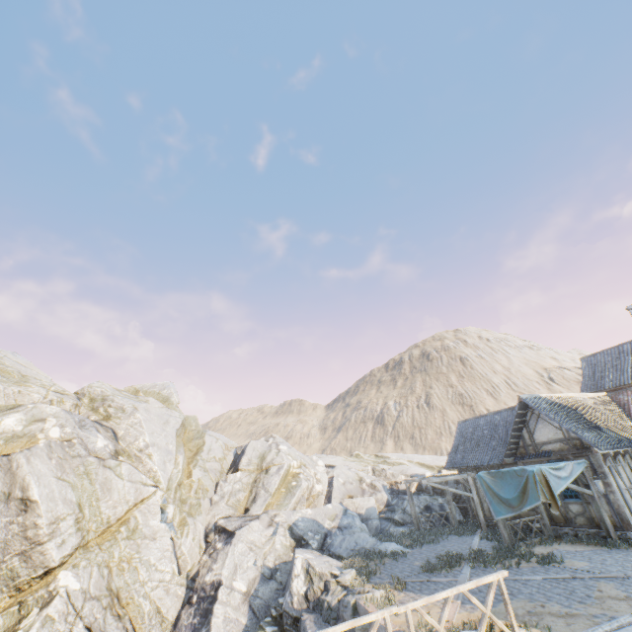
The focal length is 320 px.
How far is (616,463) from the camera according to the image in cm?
1406

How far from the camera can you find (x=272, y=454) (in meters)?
24.1

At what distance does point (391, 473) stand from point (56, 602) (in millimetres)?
23634

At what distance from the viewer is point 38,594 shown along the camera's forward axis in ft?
40.1

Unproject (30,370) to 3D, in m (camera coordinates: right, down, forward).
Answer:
(-19.38, 3.72, 21.42)

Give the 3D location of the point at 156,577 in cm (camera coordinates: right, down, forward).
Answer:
(-768, 1258, 1522)

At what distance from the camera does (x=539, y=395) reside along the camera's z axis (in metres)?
17.4

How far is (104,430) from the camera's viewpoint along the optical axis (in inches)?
770

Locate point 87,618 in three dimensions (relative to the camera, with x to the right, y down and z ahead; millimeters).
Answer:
(-9060, 11995, 12523)

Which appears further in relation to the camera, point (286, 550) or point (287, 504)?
point (287, 504)

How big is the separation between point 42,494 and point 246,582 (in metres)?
10.2

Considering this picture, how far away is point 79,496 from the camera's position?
15.3 metres

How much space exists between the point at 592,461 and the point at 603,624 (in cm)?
922

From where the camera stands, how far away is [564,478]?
13.2 metres

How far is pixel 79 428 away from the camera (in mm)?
17703

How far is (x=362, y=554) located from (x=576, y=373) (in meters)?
89.3

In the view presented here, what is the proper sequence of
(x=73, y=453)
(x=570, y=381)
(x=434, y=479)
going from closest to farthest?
1. (x=73, y=453)
2. (x=434, y=479)
3. (x=570, y=381)

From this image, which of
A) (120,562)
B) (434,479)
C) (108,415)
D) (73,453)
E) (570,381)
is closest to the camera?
(120,562)

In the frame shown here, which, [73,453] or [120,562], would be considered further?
[73,453]

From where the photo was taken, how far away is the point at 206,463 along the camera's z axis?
23.1m

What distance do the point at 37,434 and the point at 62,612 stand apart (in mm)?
8020

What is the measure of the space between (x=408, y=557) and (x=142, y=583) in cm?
1248

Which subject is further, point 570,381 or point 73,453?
point 570,381
